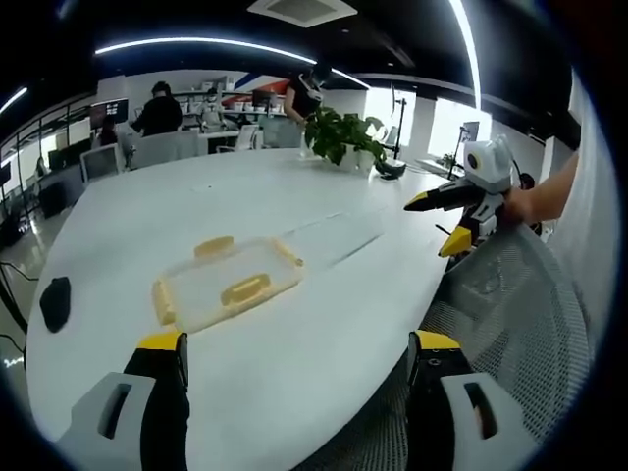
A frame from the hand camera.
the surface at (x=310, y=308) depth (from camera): 0.233 meters
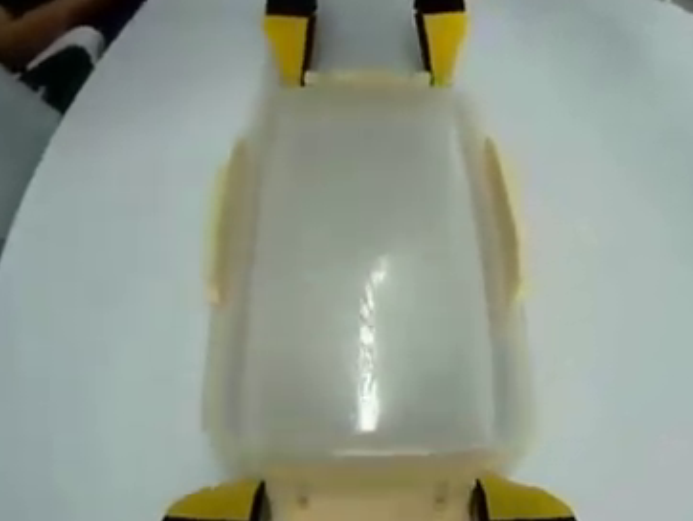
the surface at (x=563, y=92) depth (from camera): 0.203 meters
